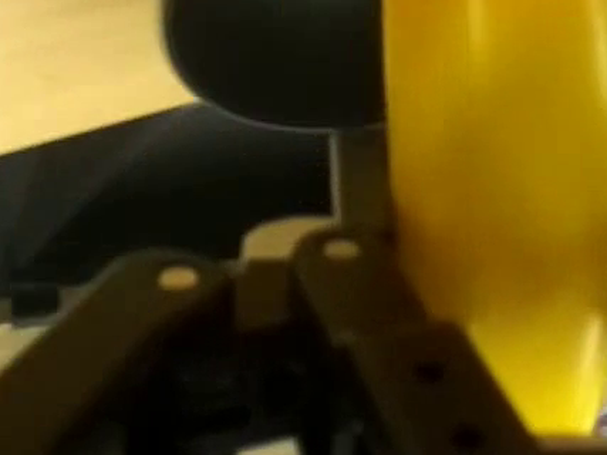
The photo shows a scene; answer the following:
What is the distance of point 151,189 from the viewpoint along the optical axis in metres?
1.356

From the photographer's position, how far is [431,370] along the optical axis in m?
0.100

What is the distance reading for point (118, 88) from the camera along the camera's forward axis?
41.8cm

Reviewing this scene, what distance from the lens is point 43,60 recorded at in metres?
0.387

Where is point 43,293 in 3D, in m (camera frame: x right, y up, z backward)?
(-0.263, -0.066, -1.058)

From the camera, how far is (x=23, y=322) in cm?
104.8

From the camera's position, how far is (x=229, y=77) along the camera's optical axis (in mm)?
348

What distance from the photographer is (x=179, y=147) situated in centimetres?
131.3

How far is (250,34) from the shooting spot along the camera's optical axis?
1.169 ft

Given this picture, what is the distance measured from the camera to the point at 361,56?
14.70 inches

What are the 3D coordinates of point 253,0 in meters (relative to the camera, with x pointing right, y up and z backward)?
(-0.017, 0.079, -0.357)

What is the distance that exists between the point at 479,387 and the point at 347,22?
0.293m

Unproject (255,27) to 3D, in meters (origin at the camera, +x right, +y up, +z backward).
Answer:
(-0.017, 0.070, -0.358)
